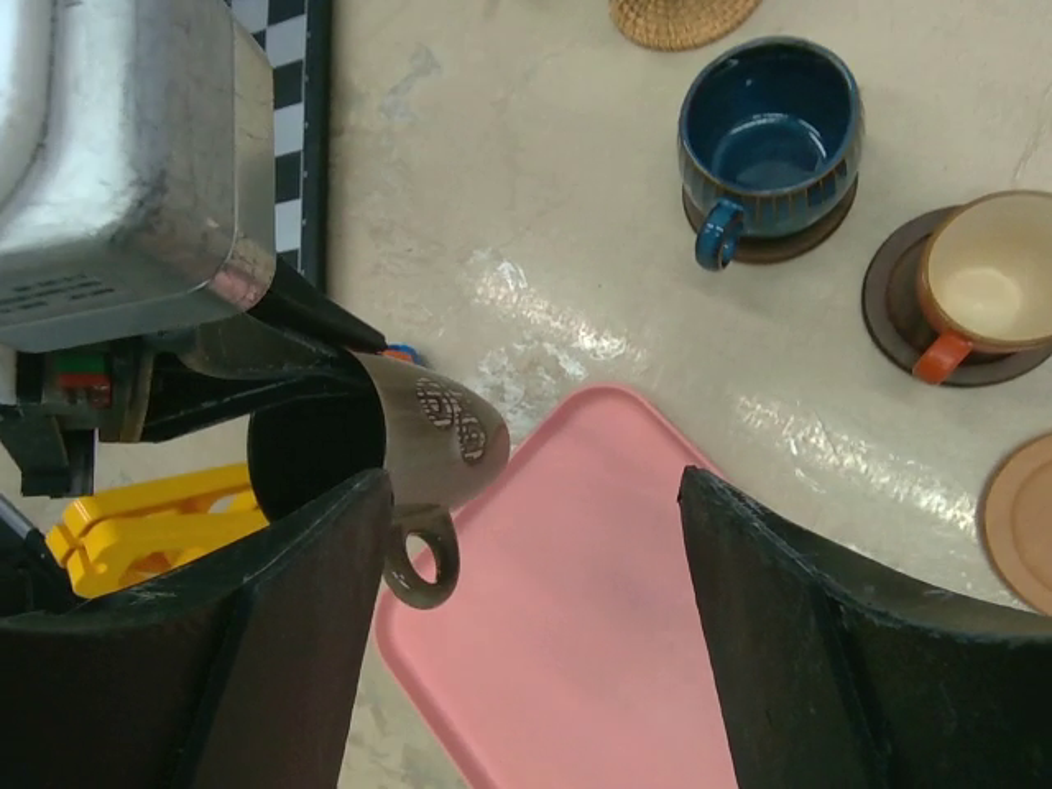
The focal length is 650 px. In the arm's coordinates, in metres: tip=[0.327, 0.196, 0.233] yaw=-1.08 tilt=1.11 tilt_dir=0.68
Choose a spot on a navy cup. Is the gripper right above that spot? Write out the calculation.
Navy cup: pixel (773, 132)
Where the gripper would land: (680, 512)
Offset right in the picture ~ 0.062 m
Offset up in the picture ~ 0.198 m
Picture right, in the arm's axes = (cos(yaw), sin(yaw)) = (cos(-1.08), sin(-1.08)) = (0.471, -0.882)
Picture up, in the arm's axes = (-sin(yaw), cos(yaw)) = (0.882, 0.471)
Move = offset right * picture right + offset up * picture up = 0.062 * (0.471, -0.882) + 0.198 * (0.882, 0.471) = (0.204, 0.039) m
Goal = tip + move = (0.327, 0.196) + (0.204, 0.039) = (0.531, 0.235) m
Distance to move = sqrt(0.204**2 + 0.039**2) = 0.208 m
Lined up (within 0.02 m)? 0.208 >= 0.02, so no
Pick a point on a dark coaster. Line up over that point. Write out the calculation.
Dark coaster: pixel (893, 316)
Where the gripper would land: (680, 512)
Offset right in the picture ~ 0.110 m
Offset up in the picture ~ 0.094 m
Picture right, in the arm's axes = (cos(yaw), sin(yaw)) = (cos(-1.08), sin(-1.08)) = (0.471, -0.882)
Picture up, in the arm's axes = (-sin(yaw), cos(yaw)) = (0.882, 0.471)
Move = offset right * picture right + offset up * picture up = 0.110 * (0.471, -0.882) + 0.094 * (0.882, 0.471) = (0.135, -0.053) m
Goal = tip + move = (0.327, 0.196) + (0.135, -0.053) = (0.462, 0.143) m
Distance to move = sqrt(0.135**2 + (-0.053)**2) = 0.145 m
Lined up before the move (within 0.02 m)? 0.145 >= 0.02, so no
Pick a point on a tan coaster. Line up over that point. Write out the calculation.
Tan coaster: pixel (669, 25)
Where the gripper would land: (680, 512)
Offset right in the picture ~ 0.010 m
Offset up in the picture ~ 0.284 m
Picture right, in the arm's axes = (cos(yaw), sin(yaw)) = (cos(-1.08), sin(-1.08)) = (0.471, -0.882)
Picture up, in the arm's axes = (-sin(yaw), cos(yaw)) = (0.882, 0.471)
Move = offset right * picture right + offset up * picture up = 0.010 * (0.471, -0.882) + 0.284 * (0.882, 0.471) = (0.255, 0.125) m
Goal = tip + move = (0.327, 0.196) + (0.255, 0.125) = (0.582, 0.321) m
Distance to move = sqrt(0.255**2 + 0.125**2) = 0.284 m
Lined up before the move (within 0.02 m)? 0.284 >= 0.02, so no
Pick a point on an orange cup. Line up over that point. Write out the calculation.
Orange cup: pixel (983, 272)
Where the gripper would land: (680, 512)
Offset right in the picture ~ 0.135 m
Offset up in the picture ~ 0.092 m
Picture right, in the arm's axes = (cos(yaw), sin(yaw)) = (cos(-1.08), sin(-1.08)) = (0.471, -0.882)
Picture up, in the arm's axes = (-sin(yaw), cos(yaw)) = (0.882, 0.471)
Move = offset right * picture right + offset up * picture up = 0.135 * (0.471, -0.882) + 0.092 * (0.882, 0.471) = (0.145, -0.076) m
Goal = tip + move = (0.327, 0.196) + (0.145, -0.076) = (0.472, 0.120) m
Distance to move = sqrt(0.145**2 + (-0.076)**2) = 0.164 m
Lined up before the move (within 0.02 m)? 0.164 >= 0.02, so no
